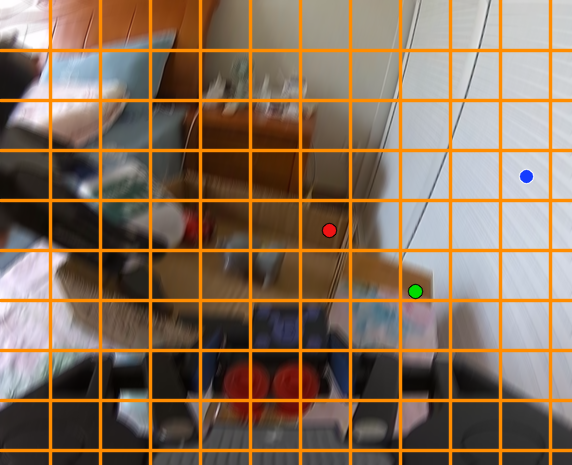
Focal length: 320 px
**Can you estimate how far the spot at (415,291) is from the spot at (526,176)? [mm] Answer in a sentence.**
Between the spot at (526,176) and the spot at (415,291), the distance is 237 millimetres.

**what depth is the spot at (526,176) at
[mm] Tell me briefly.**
The depth at the spot at (526,176) is 369 millimetres.

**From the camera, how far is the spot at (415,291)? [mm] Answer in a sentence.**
From where the picture was taken, the spot at (415,291) is about 431 millimetres away.

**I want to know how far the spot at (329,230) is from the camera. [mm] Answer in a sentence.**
The spot at (329,230) has a depth from the camera of 435 millimetres.

